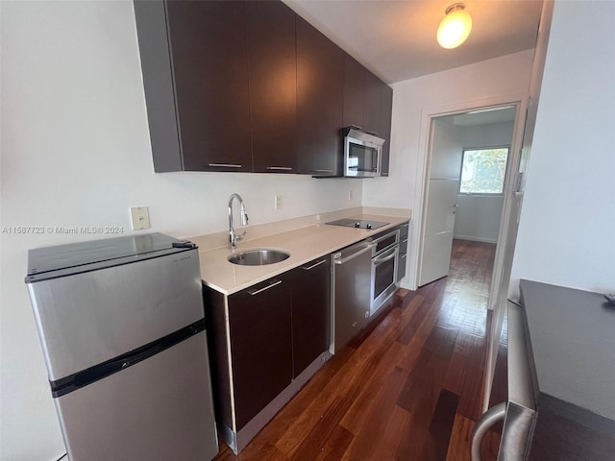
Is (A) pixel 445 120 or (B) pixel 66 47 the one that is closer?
(B) pixel 66 47

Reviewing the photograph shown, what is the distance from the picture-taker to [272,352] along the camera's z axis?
1355 millimetres

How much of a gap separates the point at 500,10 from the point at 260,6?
1511 millimetres

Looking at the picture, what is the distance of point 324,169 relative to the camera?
77.9 inches

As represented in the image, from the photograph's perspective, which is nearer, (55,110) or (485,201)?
(55,110)

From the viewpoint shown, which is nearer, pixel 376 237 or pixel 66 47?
pixel 66 47

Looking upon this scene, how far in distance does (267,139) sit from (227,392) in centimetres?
136

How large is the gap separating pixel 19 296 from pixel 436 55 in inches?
123

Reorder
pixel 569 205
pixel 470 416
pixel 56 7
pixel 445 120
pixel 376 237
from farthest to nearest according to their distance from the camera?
1. pixel 445 120
2. pixel 376 237
3. pixel 470 416
4. pixel 56 7
5. pixel 569 205

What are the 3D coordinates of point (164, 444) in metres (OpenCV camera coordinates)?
(-0.60, 0.90, 1.06)

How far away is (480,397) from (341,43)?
267 cm

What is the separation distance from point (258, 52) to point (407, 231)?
231cm

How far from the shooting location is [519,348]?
0.67 m

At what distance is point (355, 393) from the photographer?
1.62 m

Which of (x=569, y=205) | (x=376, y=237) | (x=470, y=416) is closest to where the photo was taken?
(x=569, y=205)

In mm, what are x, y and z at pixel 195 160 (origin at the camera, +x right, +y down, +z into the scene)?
(-530, -330, 1202)

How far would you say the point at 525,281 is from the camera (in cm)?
85

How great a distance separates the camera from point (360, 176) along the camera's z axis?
2.41 meters

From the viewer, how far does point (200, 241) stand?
5.28ft

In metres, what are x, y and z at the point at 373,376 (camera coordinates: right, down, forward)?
(0.45, 1.01, 1.75)

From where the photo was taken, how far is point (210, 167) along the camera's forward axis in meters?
1.26

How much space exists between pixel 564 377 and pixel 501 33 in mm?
2438

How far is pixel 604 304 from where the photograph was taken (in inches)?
27.9
